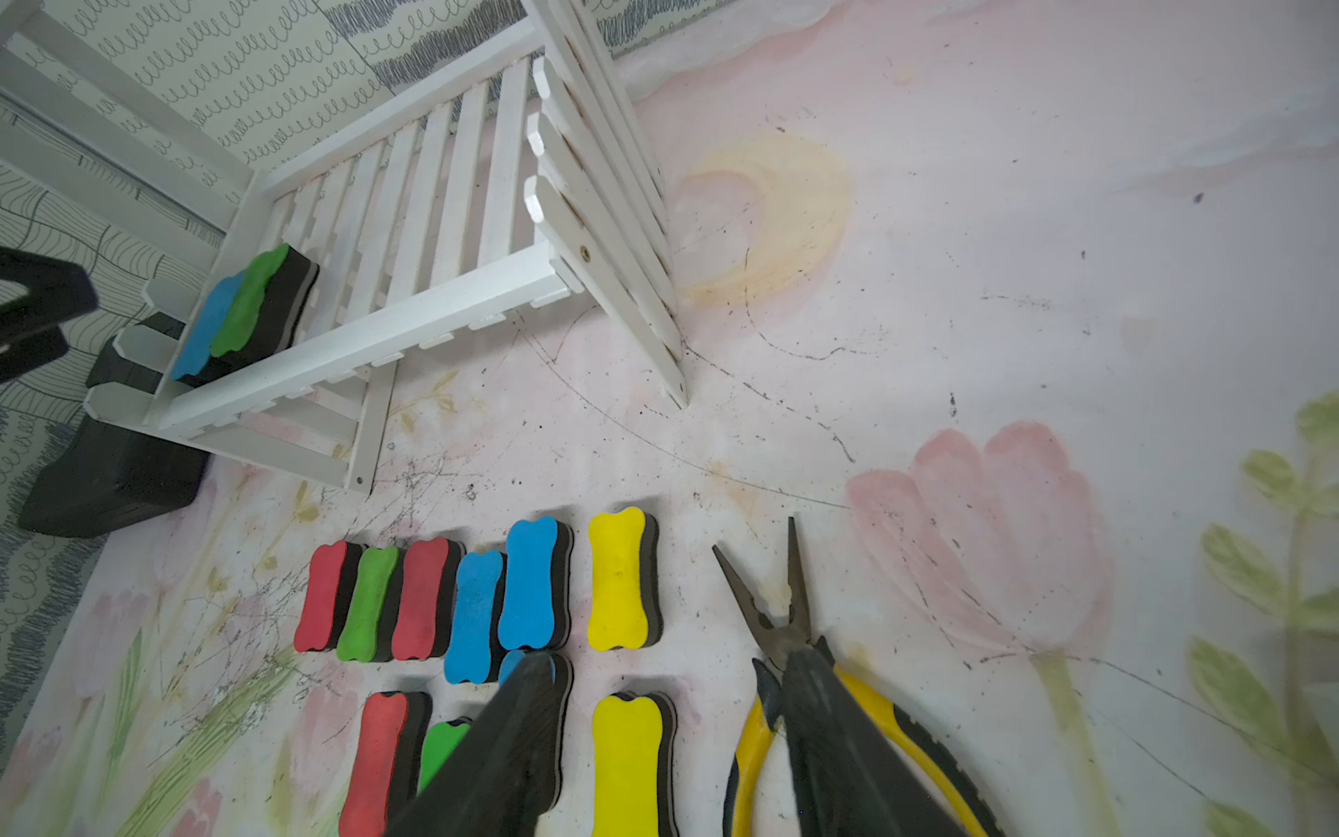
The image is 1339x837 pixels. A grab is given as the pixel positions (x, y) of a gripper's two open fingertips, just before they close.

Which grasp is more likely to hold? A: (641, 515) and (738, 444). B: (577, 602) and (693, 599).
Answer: B

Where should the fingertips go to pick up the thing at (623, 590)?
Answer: [[590, 584], [673, 574]]

